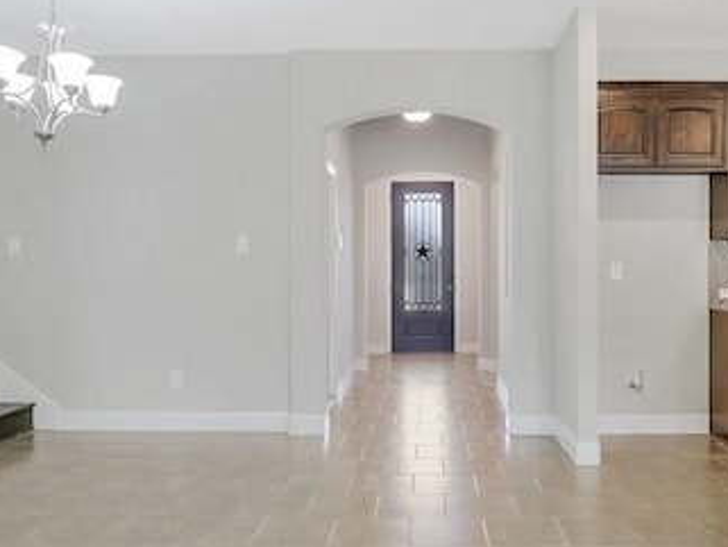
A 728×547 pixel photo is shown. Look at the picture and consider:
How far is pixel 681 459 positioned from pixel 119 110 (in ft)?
15.2

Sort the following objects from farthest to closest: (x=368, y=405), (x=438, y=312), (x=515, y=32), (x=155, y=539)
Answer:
(x=438, y=312) → (x=368, y=405) → (x=515, y=32) → (x=155, y=539)

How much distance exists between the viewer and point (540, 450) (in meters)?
4.65

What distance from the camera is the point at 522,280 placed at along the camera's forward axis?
5.17m

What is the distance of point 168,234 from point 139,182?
444 millimetres

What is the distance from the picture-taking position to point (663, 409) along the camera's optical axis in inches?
202

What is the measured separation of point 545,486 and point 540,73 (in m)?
2.93

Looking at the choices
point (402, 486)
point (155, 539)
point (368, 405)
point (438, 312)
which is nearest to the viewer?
point (155, 539)

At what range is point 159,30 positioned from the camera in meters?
4.95

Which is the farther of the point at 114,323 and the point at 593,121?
the point at 114,323

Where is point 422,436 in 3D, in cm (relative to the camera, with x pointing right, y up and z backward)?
(42, -115, -505)

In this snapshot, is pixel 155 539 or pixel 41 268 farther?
pixel 41 268

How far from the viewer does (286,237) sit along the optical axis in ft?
17.7

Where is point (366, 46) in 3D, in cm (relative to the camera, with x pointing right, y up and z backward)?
(3, 161, -515)

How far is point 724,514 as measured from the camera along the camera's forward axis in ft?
11.1

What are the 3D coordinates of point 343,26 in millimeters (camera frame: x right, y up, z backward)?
(-123, 1626, -4780)

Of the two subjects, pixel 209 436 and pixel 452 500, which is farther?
pixel 209 436

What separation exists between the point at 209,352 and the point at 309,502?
6.71 ft

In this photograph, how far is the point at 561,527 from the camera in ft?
10.6

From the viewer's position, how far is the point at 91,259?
553cm

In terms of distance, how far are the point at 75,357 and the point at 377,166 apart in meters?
4.32

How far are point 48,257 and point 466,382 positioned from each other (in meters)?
4.15

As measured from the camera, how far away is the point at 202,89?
5.47 meters
